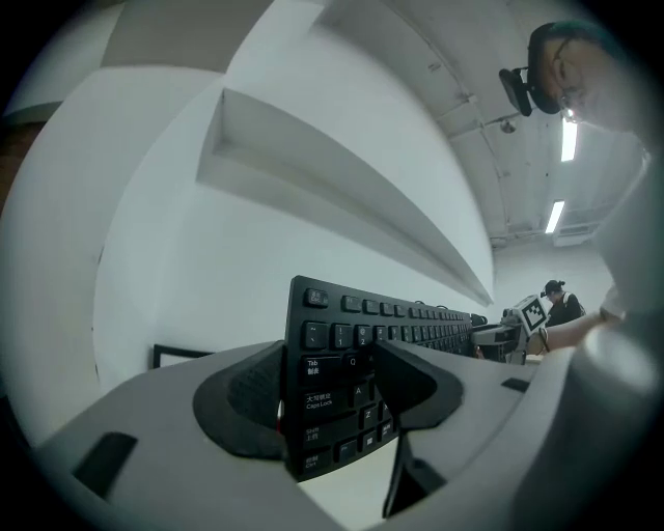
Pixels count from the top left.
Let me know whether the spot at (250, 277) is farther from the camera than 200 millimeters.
Yes
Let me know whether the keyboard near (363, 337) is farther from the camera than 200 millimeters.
No
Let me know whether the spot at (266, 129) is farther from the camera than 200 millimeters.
Yes
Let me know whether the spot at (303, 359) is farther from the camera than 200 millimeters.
No
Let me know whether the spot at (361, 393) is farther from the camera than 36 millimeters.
Yes
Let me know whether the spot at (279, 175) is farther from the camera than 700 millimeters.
No
